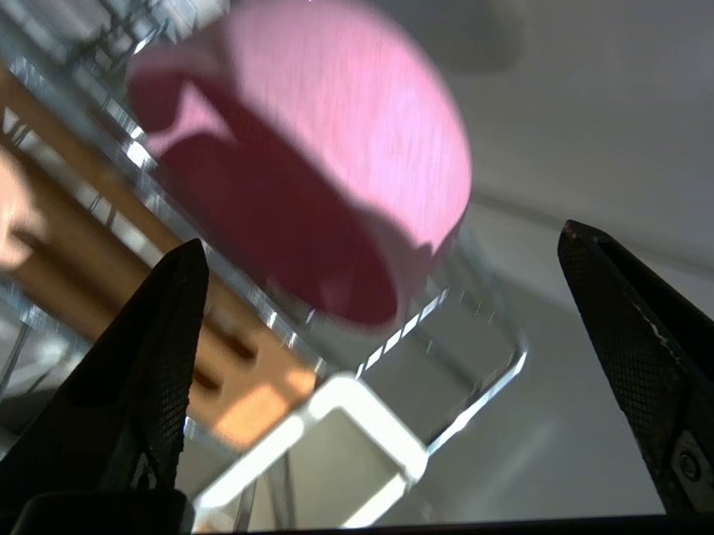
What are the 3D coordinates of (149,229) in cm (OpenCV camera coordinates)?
(-6.5, -1.2, 15.1)

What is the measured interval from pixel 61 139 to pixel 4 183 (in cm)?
2.0

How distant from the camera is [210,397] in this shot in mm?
184

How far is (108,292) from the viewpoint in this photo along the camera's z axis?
5.98 inches

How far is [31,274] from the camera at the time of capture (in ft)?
0.471

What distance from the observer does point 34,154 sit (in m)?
0.132

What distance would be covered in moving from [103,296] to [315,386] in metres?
0.089

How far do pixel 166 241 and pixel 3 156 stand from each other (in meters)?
0.048

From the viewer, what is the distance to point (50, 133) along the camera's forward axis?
0.131 metres

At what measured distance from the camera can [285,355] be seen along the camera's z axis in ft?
0.613

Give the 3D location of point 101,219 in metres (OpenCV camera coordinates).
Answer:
(-0.077, -0.015, 0.145)

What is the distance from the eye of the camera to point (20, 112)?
0.418ft

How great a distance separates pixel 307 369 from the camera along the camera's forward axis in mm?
195

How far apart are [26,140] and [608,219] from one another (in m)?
0.317

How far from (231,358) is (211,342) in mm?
10

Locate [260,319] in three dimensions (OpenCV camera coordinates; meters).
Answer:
(-0.036, 0.019, 0.178)

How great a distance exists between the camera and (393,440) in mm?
227
